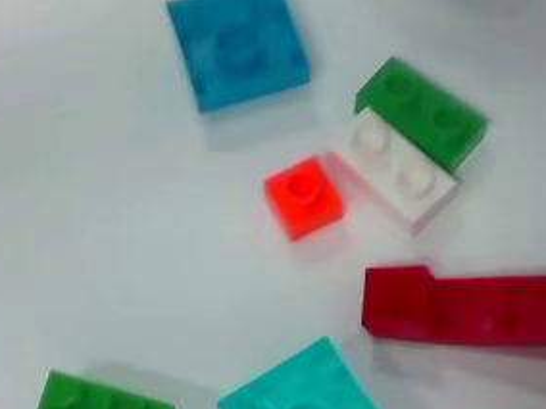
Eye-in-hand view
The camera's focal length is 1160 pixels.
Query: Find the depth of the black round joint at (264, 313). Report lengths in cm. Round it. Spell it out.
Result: not in this picture
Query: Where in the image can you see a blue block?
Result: (239, 39)
